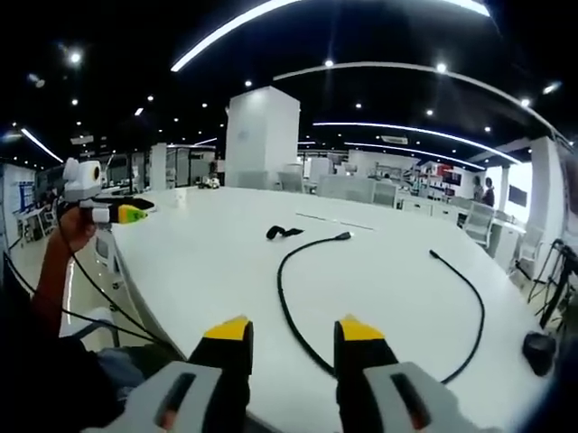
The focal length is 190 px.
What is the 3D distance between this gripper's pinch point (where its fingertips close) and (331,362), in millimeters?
72

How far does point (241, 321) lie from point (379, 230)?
561 millimetres

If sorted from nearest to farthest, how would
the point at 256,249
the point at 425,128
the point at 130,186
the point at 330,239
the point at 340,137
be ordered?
the point at 256,249 → the point at 330,239 → the point at 130,186 → the point at 425,128 → the point at 340,137

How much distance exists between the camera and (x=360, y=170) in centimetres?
584.1

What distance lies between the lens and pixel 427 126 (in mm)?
3571

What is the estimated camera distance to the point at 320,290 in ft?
0.834

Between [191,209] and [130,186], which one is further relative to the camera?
[130,186]

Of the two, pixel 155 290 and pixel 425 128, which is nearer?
pixel 155 290

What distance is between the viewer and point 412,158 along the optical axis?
5.079 m

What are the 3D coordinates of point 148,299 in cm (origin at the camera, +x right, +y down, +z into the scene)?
(-19.0, 9.3, 19.0)

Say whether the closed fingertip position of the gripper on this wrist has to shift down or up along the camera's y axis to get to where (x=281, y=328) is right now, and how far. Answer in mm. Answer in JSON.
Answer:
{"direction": "down", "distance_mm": 50}

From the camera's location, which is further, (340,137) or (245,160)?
(340,137)

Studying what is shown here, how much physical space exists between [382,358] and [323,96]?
452.4 centimetres

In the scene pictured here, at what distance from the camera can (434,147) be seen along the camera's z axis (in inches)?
182.67

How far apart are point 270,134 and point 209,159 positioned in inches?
153.77

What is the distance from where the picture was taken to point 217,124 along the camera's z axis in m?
4.807

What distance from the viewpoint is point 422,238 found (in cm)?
50.3

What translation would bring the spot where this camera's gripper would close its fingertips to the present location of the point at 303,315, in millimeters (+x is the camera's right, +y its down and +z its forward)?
(4, 45, 78)

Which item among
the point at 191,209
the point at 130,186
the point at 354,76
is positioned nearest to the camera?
the point at 191,209

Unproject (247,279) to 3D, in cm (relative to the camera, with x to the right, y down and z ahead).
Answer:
(-6.4, 7.4, 27.4)

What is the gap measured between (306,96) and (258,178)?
2.332 meters

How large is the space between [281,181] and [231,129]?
1.525m

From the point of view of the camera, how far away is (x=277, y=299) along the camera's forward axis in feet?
0.767

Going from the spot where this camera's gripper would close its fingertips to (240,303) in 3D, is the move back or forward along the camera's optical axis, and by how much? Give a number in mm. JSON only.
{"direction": "forward", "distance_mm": 91}

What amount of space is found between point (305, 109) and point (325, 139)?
5.463 ft

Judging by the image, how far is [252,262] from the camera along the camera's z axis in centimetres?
32.4

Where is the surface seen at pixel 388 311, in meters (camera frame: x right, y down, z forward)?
(0.126, 0.106, 0.206)
